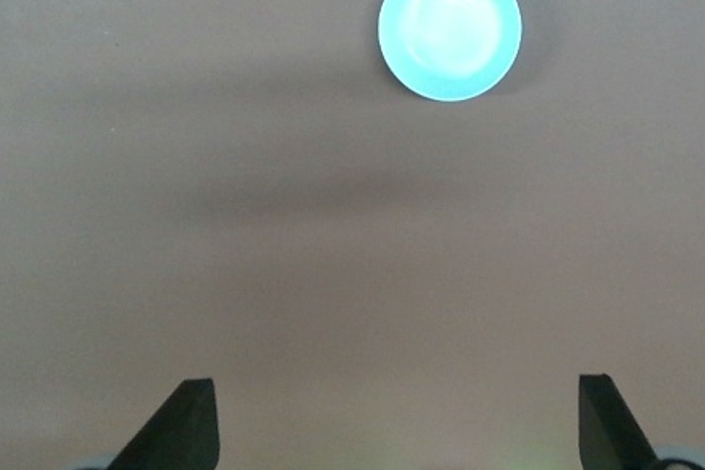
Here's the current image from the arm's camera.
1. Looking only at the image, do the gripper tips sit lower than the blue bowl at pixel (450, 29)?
Yep
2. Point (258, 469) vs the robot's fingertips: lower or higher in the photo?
Lower
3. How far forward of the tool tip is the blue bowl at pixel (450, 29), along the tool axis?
0.406m
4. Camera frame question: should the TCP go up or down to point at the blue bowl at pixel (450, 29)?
Up
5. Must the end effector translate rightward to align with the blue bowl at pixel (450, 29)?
Yep
